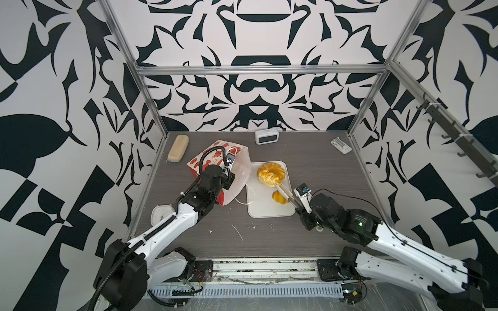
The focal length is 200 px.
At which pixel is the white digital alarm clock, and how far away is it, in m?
(262, 136), 1.124 m
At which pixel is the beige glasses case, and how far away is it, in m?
(180, 142), 1.123 m
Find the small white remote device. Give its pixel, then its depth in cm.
(340, 145), 114.9 cm
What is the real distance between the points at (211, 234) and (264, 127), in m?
0.697
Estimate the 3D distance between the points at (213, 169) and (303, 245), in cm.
51.3
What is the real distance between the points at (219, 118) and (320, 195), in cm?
81.3
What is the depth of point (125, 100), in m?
0.903
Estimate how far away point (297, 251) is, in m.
0.802
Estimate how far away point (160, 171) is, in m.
1.085
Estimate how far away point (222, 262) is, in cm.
78.1
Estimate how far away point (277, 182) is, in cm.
81.2
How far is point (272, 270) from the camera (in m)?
0.762
